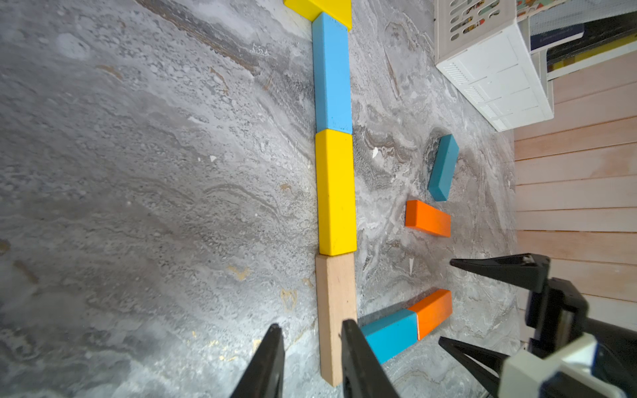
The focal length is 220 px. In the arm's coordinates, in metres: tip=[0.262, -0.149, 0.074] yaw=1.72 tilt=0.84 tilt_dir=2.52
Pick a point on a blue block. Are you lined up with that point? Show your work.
Blue block: at (332, 90)
Spot straight below the gripper: (255, 295)
Gap right in the picture ≈ 0.052 m
Gap up in the picture ≈ 0.140 m
Picture right, in the arm's axes = (cos(yaw), sin(yaw)) = (cos(1.72), sin(1.72)) = (-0.149, 0.989)
Picture up, in the arm's axes = (-sin(yaw), cos(yaw)) = (-0.989, -0.149)
Move = gap right × picture right + gap up × picture up = 0.052 × (-0.149, 0.989) + 0.140 × (-0.989, -0.149) = (-0.146, 0.031) m
Goal = tip + move = (0.262, -0.149) + (-0.146, 0.031) = (0.116, -0.118) m
Length of the move = √((-0.146)² + 0.031²) = 0.149 m
Lined up (within 0.02 m)? 0.149 ≥ 0.02, so no
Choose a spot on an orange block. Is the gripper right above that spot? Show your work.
Orange block: at (432, 310)
Spot straight below the gripper: (255, 295)
Gap right in the picture ≈ 0.212 m
Gap up in the picture ≈ -0.050 m
Picture right, in the arm's axes = (cos(yaw), sin(yaw)) = (cos(1.72), sin(1.72)) = (-0.149, 0.989)
Picture up, in the arm's axes = (-sin(yaw), cos(yaw)) = (-0.989, -0.149)
Move = gap right × picture right + gap up × picture up = 0.212 × (-0.149, 0.989) + (-0.050) × (-0.989, -0.149) = (0.018, 0.217) m
Goal = tip + move = (0.262, -0.149) + (0.018, 0.217) = (0.280, 0.068) m
Length of the move = √(0.018² + 0.217²) = 0.218 m
Lined up (within 0.02 m)? 0.218 ≥ 0.02, so no
